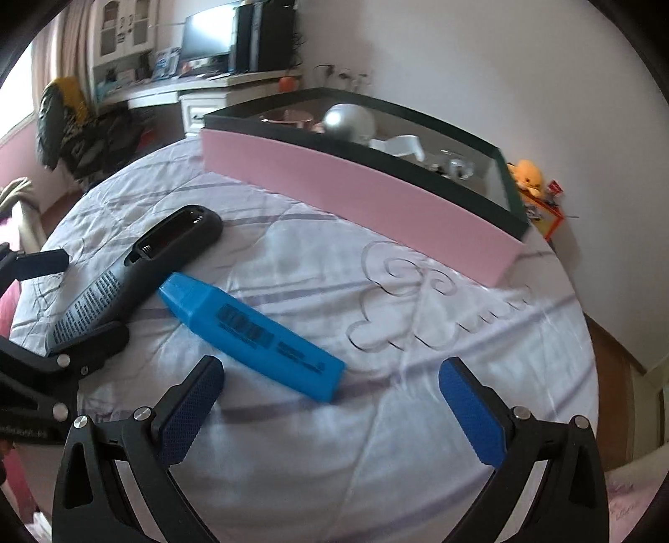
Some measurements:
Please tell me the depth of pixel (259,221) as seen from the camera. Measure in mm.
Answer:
It's about 173 millimetres away.
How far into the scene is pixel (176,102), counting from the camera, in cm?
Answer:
About 76.7 centimetres from the camera.
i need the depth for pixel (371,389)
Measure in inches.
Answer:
That's 4.3 inches.
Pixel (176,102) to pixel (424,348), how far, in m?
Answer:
I get 1.281 metres.
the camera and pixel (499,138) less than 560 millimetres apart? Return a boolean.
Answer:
false
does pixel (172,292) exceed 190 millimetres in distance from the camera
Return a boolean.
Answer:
false
